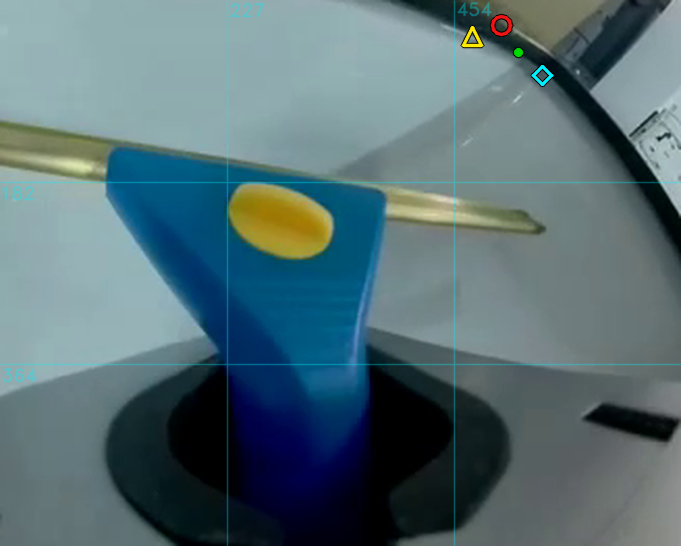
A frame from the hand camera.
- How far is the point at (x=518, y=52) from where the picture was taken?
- 16.8 cm
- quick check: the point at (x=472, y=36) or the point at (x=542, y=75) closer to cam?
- the point at (x=472, y=36)
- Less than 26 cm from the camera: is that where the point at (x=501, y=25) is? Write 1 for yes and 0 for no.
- 1
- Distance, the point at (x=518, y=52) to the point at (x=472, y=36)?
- 5.5 cm
